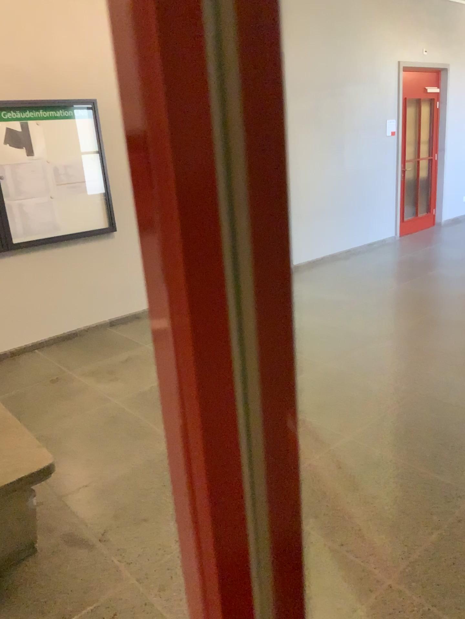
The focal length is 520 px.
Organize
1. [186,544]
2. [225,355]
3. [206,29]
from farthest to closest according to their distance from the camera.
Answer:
[186,544] → [225,355] → [206,29]

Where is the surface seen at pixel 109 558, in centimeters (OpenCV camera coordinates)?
(-49, 103, 206)

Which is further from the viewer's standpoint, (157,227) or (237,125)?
(157,227)

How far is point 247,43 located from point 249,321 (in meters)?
0.13

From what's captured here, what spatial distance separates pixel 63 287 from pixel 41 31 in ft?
6.77

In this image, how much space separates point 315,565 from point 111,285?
3476 mm

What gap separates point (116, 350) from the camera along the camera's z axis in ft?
14.0

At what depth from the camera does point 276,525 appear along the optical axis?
30cm

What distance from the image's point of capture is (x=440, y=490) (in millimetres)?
2232

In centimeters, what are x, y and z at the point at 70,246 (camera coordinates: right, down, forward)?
(-140, -49, 448)

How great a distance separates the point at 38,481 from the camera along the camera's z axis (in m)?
2.00

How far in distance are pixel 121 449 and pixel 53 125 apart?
2.80 meters

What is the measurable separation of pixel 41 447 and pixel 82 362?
1941 millimetres

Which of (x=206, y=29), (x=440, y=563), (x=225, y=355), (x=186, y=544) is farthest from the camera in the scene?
(x=440, y=563)

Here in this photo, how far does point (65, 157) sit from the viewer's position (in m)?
4.34

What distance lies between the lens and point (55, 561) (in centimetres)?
208

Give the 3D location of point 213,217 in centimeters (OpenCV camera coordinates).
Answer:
(-1, -4, 22)

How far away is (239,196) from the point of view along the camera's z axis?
237 millimetres

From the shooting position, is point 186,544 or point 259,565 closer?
point 259,565

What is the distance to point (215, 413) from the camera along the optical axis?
26 cm

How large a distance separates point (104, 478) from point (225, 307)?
2.57 meters

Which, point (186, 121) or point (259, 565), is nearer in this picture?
point (186, 121)

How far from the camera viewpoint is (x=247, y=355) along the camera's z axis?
265 millimetres
